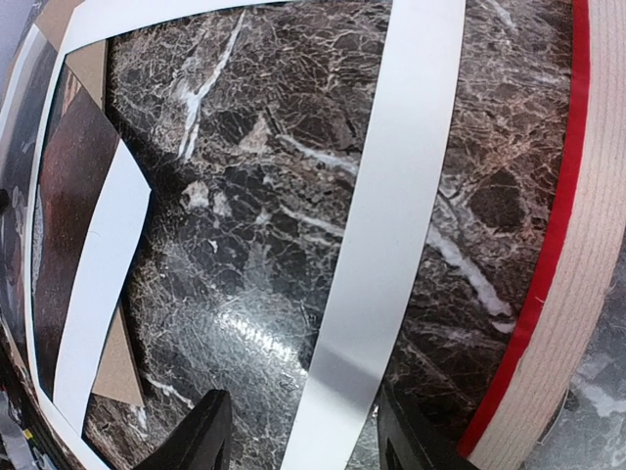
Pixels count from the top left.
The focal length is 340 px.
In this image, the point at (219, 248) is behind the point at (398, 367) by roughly 1.2 inches.
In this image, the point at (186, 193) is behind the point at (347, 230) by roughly 1.2 inches.
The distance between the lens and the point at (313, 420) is 4.4 inches.
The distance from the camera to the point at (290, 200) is 4.5 inches.
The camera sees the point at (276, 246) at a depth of 4.6 inches.
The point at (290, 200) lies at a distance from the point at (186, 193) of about 2.0 inches.
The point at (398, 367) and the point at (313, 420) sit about 1.6 inches from each other.
